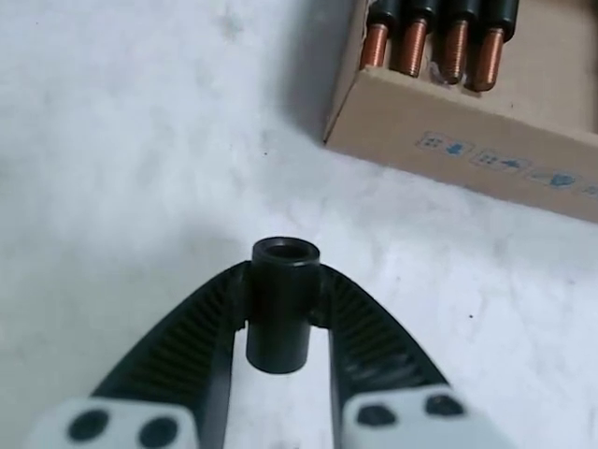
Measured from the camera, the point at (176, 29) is 18.6cm away.
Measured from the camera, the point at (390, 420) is 7.4cm away.
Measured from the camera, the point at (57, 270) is 14.7cm away.
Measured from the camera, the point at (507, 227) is 18.2cm away.
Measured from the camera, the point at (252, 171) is 17.1cm away.
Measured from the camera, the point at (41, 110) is 16.5cm away.
